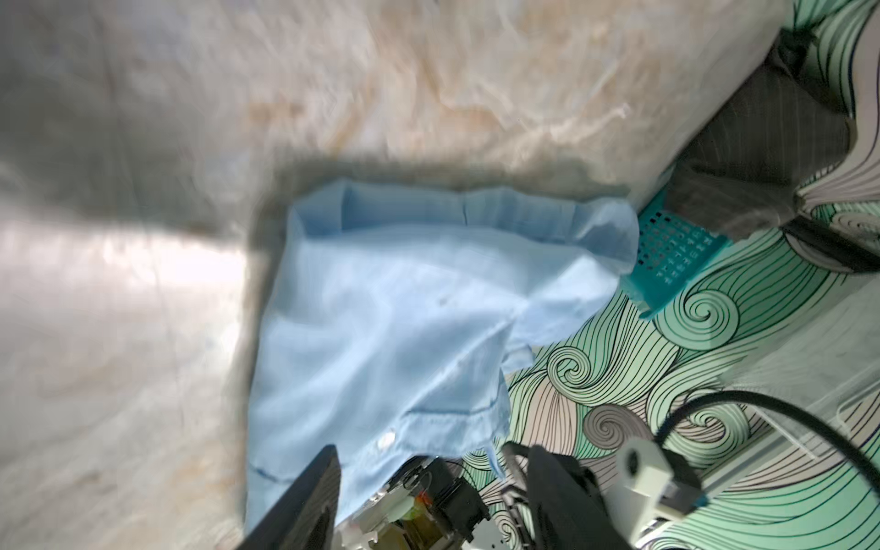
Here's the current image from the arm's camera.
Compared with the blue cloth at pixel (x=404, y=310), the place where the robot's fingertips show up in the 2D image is lower.
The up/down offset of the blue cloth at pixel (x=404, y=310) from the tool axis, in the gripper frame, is 2.5 cm up.
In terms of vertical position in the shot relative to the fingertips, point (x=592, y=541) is further down.
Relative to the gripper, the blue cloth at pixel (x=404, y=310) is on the left.
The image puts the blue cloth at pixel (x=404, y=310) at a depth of 12.0 cm.
